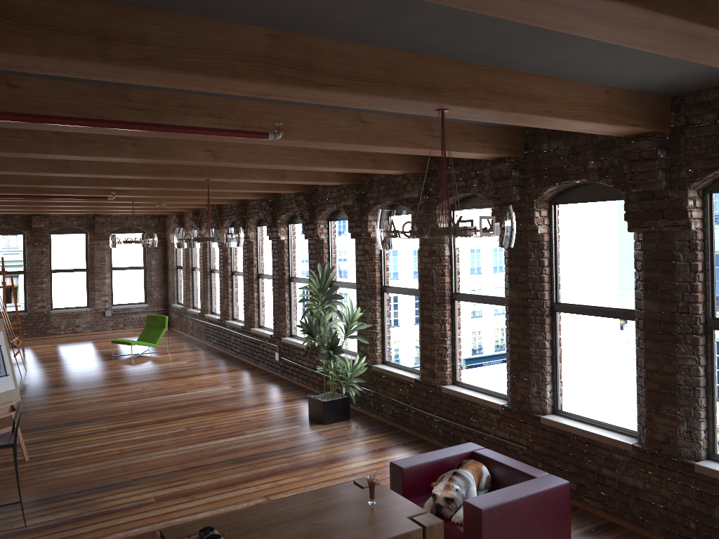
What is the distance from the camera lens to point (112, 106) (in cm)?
398

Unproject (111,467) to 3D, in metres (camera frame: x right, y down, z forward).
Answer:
(-2.63, 2.41, 6.61)

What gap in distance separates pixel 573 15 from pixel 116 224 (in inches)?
648

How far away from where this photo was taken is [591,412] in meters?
5.53

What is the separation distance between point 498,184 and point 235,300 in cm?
856

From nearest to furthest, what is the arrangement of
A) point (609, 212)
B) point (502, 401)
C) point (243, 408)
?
1. point (609, 212)
2. point (502, 401)
3. point (243, 408)

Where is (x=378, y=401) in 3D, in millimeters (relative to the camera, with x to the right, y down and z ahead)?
(255, 2116, 8205)

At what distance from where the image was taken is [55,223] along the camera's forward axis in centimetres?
1609

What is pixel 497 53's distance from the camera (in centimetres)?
345

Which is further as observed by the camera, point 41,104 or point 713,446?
point 713,446

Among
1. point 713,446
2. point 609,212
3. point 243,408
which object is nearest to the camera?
point 713,446

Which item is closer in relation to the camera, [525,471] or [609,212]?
[525,471]

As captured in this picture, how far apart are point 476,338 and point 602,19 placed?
5021 millimetres

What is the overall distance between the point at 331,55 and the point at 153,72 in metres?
0.89

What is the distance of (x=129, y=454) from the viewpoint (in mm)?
7016

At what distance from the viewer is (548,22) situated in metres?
2.18

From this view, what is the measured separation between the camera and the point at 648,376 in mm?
4862

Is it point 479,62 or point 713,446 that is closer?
point 479,62

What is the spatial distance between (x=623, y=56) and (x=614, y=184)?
1.71 m

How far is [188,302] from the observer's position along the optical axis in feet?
52.3

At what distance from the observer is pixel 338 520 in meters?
4.04

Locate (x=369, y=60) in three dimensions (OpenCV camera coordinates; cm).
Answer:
(5, -94, 325)

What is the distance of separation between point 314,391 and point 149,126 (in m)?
6.94
